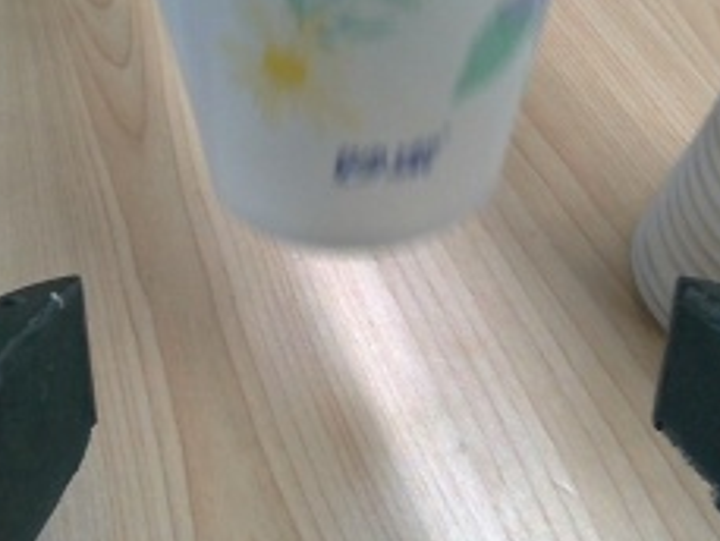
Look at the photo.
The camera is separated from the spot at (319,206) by 10.3 cm.
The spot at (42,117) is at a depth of 23.0 cm.
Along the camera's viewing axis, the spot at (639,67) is 26.1 cm out.
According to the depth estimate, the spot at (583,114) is 24.4 cm from the camera.
